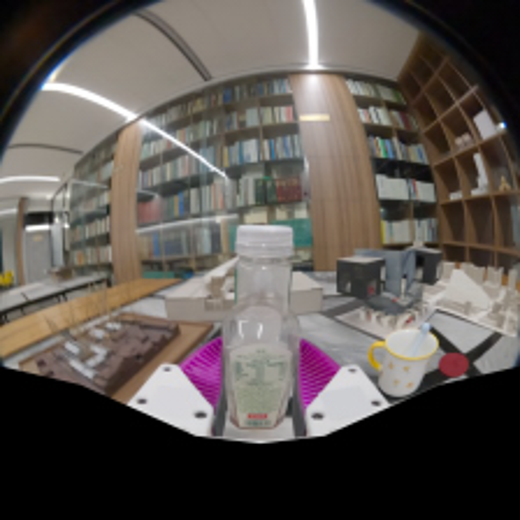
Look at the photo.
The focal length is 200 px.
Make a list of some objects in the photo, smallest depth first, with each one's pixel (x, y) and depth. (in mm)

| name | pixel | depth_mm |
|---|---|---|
| white yellow mug | [402, 372] | 205 |
| black box | [428, 263] | 417 |
| black box | [358, 277] | 473 |
| white architectural model | [372, 321] | 493 |
| book | [298, 193] | 2022 |
| book | [270, 186] | 2045 |
| wooden bookshelf | [237, 159] | 2076 |
| book | [261, 196] | 2080 |

